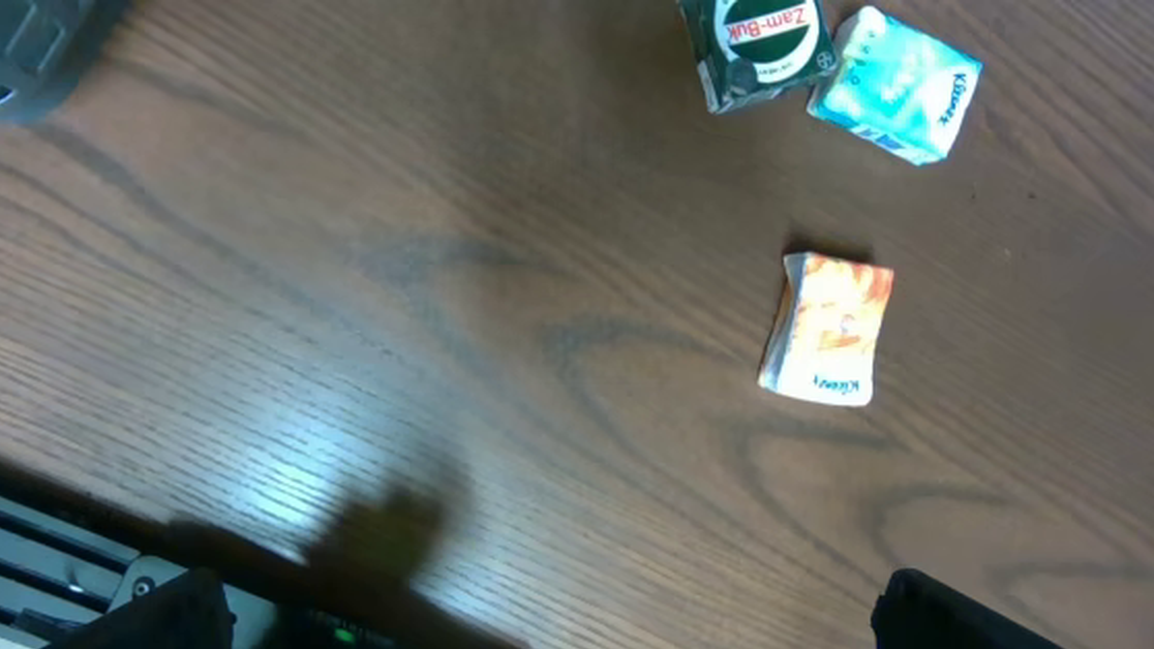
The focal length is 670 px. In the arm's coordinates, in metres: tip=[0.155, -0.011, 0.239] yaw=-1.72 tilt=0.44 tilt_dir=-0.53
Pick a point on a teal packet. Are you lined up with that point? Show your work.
Teal packet: pixel (898, 91)
Going straight down, the gripper lands at: (459, 413)
Offset right in the picture ≈ 0.218 m
Offset up in the picture ≈ 0.166 m
Picture right, in the arm's axes = (cos(yaw), sin(yaw)) = (cos(-1.72), sin(-1.72)) = (-0.149, -0.989)
Picture up, in the arm's axes = (-sin(yaw), cos(yaw)) = (0.989, -0.149)
Move = offset right * picture right + offset up * picture up = 0.218 * (-0.149, -0.989) + 0.166 * (0.989, -0.149) = (0.132, -0.240) m
Target = tip + move = (0.155, -0.011) + (0.132, -0.240) = (0.287, -0.251) m
Length of the move = sqrt(0.132^2 + (-0.240)^2) = 0.274 m
Lined up (within 0.02 m)? 0.274 >= 0.02, so no
